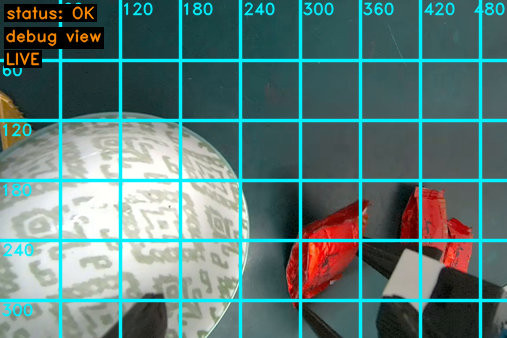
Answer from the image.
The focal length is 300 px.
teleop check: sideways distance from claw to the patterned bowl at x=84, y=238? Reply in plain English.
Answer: To be in line with the patterned bowl at x=84, y=238, the fingertips should slide 9.8 cm left.
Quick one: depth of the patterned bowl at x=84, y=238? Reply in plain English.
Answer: Relative to the camera, the patterned bowl at x=84, y=238 sits at a depth of 15.3 cm.
